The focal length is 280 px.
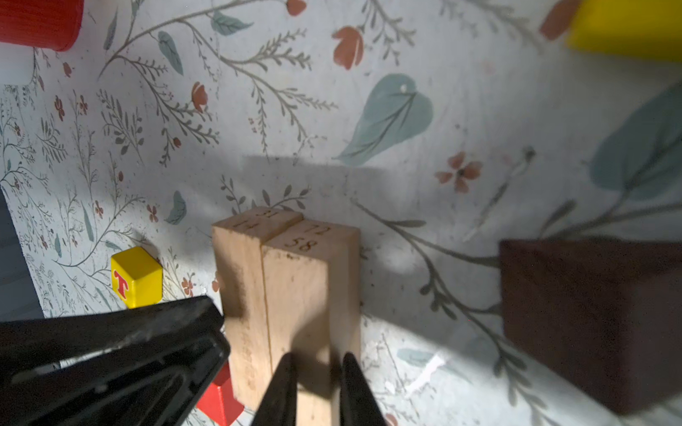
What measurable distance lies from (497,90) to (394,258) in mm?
55

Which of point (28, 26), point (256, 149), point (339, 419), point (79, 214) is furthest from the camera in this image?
point (79, 214)

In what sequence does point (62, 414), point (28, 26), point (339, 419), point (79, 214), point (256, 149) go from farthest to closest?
1. point (79, 214)
2. point (28, 26)
3. point (256, 149)
4. point (339, 419)
5. point (62, 414)

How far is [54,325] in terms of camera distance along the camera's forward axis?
8.7 cm

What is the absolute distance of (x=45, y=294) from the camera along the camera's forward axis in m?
0.368

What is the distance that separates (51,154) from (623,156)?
365 millimetres

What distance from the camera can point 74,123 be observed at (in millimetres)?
195

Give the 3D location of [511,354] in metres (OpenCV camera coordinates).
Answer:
(0.051, 0.040, 0.090)

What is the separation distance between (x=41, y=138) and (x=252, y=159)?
0.268 metres

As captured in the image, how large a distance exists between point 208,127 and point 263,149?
0.035m

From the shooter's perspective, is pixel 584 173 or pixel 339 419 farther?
pixel 339 419

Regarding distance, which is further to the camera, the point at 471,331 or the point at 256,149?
the point at 256,149

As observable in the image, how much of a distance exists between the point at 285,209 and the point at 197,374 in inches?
2.46

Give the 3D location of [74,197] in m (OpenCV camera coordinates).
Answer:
(-0.238, -0.013, 0.231)

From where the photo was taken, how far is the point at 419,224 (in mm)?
93

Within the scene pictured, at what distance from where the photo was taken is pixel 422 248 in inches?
3.72

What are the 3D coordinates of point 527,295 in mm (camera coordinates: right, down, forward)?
(48, 20, 78)

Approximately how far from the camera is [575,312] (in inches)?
2.61

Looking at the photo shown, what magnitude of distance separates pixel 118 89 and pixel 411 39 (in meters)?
0.172

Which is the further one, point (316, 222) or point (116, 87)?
point (116, 87)

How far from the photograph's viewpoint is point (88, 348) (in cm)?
8.8

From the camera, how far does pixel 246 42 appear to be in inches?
4.17

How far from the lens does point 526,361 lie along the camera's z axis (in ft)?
0.291
